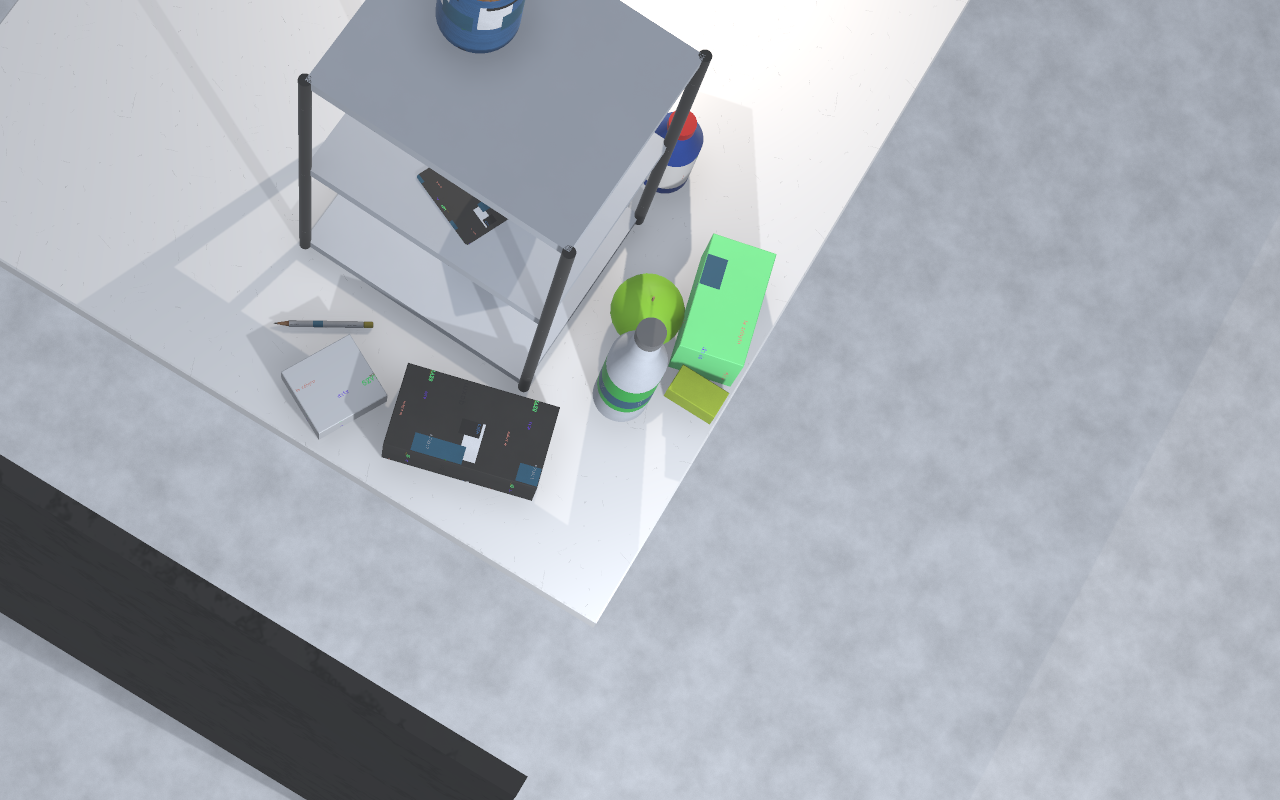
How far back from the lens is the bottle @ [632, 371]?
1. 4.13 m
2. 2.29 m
2.
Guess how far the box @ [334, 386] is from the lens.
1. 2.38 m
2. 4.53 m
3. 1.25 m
1.
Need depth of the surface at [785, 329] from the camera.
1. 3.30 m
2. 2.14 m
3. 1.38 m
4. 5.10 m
1.
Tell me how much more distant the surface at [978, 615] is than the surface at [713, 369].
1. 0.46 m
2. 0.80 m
2.
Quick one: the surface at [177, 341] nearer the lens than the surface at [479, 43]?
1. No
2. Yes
1.
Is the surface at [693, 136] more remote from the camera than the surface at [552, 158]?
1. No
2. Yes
2.
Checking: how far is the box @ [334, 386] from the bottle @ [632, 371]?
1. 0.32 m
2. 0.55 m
1.
